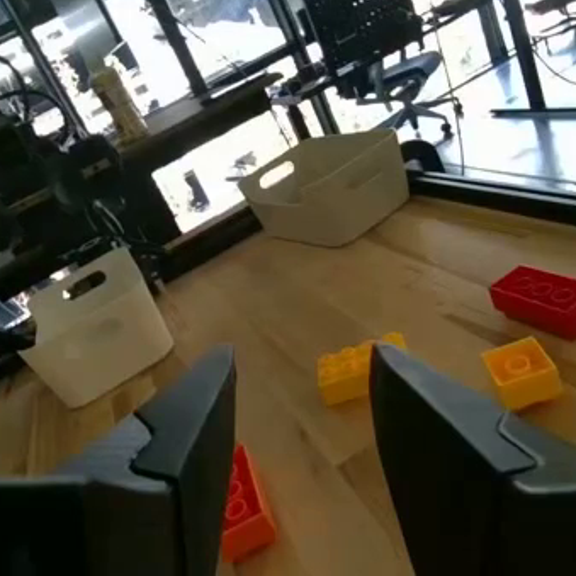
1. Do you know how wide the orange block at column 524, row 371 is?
Around 33 millimeters.
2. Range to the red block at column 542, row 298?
Around 349 millimeters.
